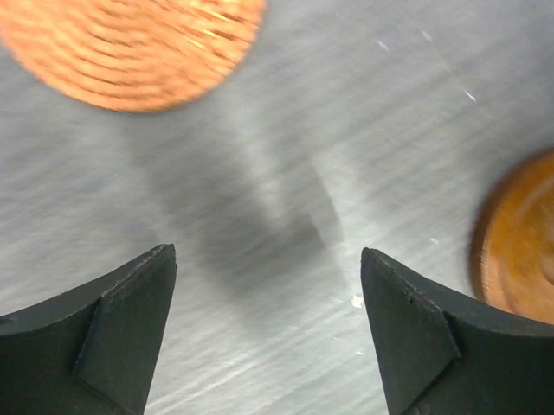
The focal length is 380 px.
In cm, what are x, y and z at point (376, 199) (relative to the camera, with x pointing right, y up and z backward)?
(4.6, 0.4, -17.4)

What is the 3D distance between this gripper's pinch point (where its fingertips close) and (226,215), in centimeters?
2.8

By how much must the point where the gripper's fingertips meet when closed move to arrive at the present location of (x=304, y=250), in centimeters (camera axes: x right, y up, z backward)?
(1.6, -0.1, -2.4)

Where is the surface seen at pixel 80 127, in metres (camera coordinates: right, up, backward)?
(-0.079, 0.032, -0.149)

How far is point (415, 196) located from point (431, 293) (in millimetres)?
90

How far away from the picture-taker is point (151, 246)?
162mm

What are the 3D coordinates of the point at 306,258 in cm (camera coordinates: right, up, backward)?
(1.4, -2.4, -17.4)

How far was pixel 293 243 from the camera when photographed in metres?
0.17

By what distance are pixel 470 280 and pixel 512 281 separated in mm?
19

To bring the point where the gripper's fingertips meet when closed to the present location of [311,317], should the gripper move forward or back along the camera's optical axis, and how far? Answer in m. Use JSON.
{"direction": "forward", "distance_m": 0.030}

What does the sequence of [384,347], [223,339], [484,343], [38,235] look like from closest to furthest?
1. [484,343]
2. [384,347]
3. [38,235]
4. [223,339]

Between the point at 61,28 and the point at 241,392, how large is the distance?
17.6 cm

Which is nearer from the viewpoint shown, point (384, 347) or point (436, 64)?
point (384, 347)

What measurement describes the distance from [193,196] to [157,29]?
68 mm

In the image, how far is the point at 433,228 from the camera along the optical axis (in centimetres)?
18.1

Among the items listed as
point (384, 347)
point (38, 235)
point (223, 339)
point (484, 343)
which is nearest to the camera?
point (484, 343)

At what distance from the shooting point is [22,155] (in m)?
0.15

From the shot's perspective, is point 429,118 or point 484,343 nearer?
point 484,343

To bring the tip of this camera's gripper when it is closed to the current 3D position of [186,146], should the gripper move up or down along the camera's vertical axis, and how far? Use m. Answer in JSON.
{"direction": "up", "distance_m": 0.044}

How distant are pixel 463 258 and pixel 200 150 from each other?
0.453 ft

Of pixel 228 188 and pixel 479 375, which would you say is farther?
pixel 228 188

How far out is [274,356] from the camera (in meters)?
0.18

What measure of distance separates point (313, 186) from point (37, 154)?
0.378 feet

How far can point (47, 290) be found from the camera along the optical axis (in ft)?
0.52

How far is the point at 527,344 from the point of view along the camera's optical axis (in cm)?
5.4

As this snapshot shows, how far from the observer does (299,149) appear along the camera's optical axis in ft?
0.54

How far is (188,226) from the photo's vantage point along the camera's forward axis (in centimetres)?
16.3
